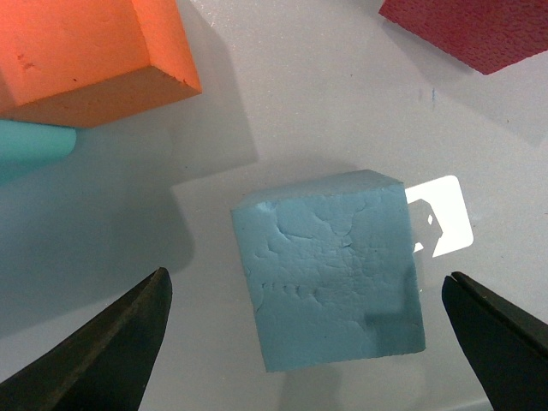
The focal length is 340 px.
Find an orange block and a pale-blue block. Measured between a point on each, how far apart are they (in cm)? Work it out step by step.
Orange block: at (85, 50), depth ≈ 11.0 cm
Pale-blue block: at (329, 273), depth ≈ 11.1 cm
Offset across the image ≈ 10.7 cm
Depth offset = 11.1 - 11.0 = 0.1 cm
Straight-line distance = √(offset across the image² + depth offset²) = √(10.7² + 0.1²) = 10.7 cm
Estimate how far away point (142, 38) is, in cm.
10.6
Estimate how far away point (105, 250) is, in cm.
18.0
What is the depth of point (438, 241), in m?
0.168
